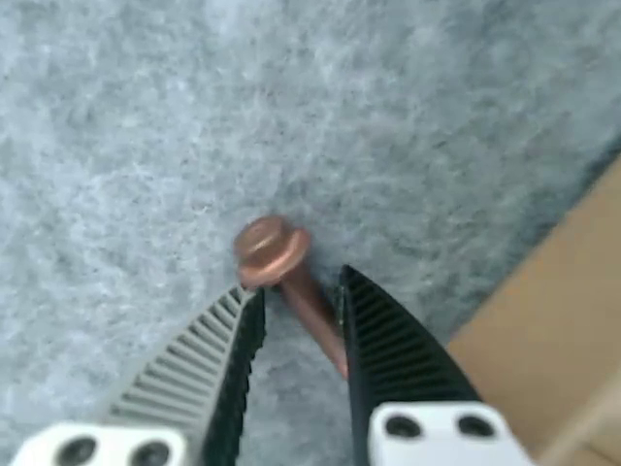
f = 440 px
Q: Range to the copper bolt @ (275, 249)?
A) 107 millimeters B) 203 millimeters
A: A) 107 millimeters
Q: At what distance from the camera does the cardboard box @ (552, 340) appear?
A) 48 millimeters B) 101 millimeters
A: B) 101 millimeters
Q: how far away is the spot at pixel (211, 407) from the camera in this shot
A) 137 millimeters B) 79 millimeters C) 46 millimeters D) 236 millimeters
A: B) 79 millimeters
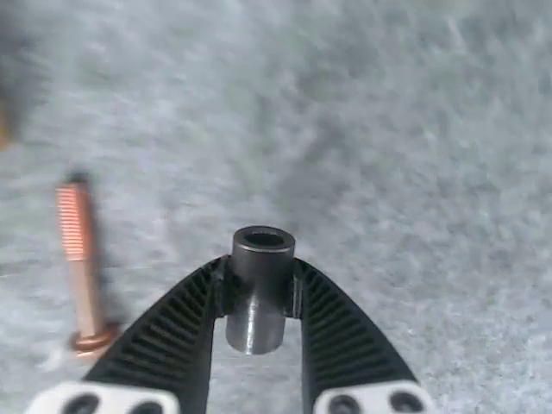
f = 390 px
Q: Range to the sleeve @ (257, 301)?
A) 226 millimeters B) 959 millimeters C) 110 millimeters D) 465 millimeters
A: C) 110 millimeters
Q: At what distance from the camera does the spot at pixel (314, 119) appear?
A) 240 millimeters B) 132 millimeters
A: B) 132 millimeters
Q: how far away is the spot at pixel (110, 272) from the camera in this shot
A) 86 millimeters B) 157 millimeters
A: B) 157 millimeters
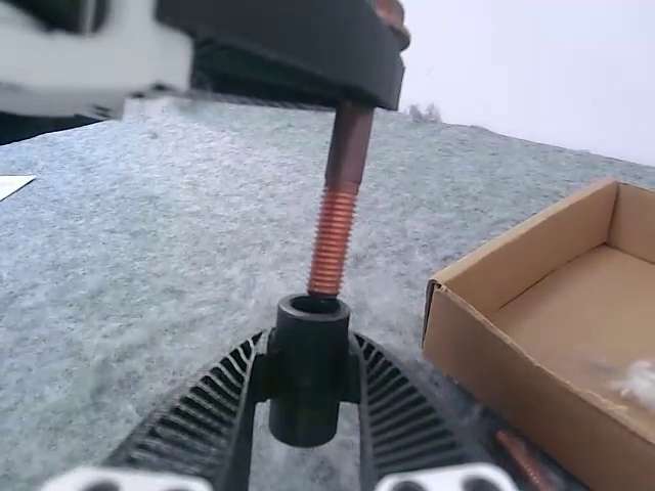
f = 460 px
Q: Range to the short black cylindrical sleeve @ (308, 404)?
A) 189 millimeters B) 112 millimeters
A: B) 112 millimeters
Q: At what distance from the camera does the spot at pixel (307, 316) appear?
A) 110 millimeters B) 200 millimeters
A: A) 110 millimeters
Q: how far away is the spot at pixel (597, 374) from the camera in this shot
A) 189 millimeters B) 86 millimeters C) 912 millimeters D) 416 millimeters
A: A) 189 millimeters
